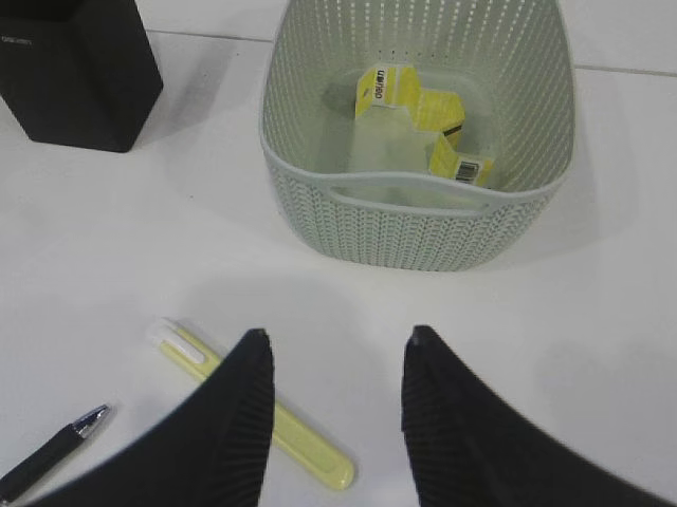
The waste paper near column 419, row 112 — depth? 356 mm
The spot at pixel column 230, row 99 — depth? 392 mm
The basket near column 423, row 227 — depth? 250 mm
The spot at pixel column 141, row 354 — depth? 280 mm
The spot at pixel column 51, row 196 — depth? 342 mm
